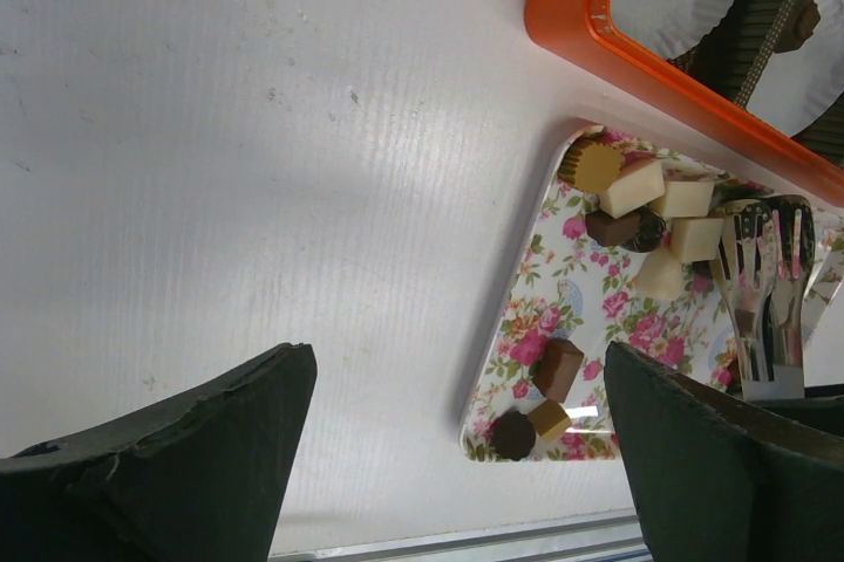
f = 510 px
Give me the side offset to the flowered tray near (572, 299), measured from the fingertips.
right by 7.0 cm
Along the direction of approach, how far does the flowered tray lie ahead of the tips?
around 11.4 cm
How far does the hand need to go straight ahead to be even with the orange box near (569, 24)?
around 13.8 cm
